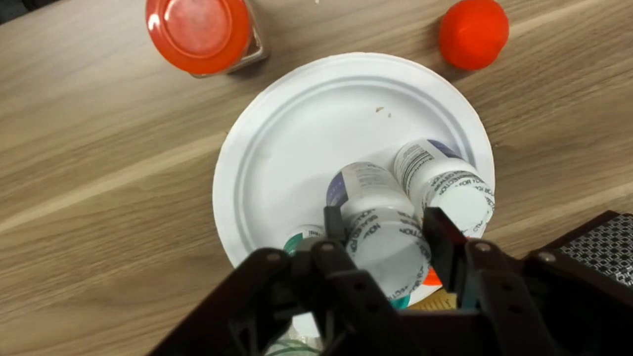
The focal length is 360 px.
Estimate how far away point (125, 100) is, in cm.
26.5
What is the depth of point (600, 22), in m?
0.268
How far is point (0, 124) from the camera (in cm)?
26.5
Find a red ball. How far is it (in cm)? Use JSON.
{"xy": [473, 26], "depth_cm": 22.2}
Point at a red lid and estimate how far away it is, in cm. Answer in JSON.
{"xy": [199, 28], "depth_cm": 15.3}
